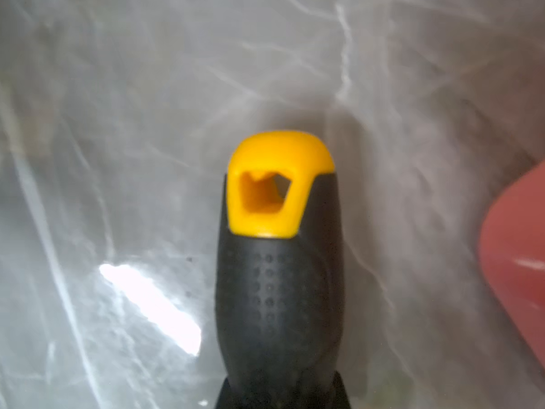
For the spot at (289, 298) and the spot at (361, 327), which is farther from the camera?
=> The spot at (361, 327)
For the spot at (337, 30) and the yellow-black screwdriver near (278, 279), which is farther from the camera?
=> The spot at (337, 30)
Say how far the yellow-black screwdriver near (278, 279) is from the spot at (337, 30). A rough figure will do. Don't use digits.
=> Seven centimetres
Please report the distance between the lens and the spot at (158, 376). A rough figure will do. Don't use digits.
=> Ten centimetres
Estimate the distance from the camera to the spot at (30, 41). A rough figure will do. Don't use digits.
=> Nine centimetres
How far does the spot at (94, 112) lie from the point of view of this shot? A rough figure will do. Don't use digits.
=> Nine centimetres
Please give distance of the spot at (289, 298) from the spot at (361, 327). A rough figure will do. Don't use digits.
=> Four centimetres
